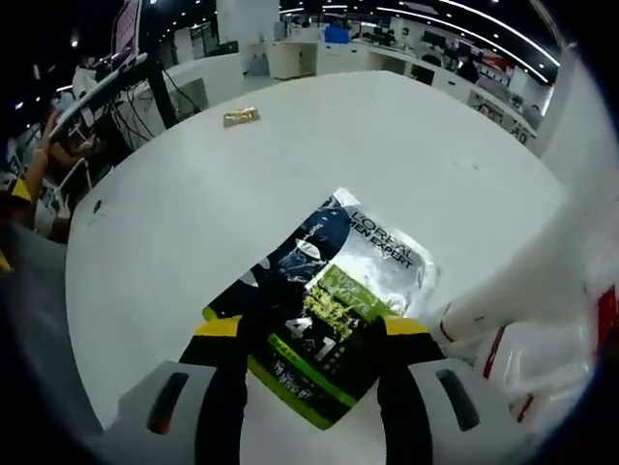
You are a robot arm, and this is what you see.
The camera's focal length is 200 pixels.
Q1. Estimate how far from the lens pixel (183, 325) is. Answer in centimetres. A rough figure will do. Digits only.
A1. 12

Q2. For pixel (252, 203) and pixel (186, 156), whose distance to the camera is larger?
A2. pixel (186, 156)

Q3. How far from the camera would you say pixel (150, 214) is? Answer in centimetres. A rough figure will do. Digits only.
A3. 18

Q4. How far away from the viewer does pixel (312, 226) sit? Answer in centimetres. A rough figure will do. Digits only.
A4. 17

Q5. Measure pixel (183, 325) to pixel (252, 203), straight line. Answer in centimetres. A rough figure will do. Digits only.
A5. 13

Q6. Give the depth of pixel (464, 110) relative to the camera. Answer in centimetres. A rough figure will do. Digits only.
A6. 45

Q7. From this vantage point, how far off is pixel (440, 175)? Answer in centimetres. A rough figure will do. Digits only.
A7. 22

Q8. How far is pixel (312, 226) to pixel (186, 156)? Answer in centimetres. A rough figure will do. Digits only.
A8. 22

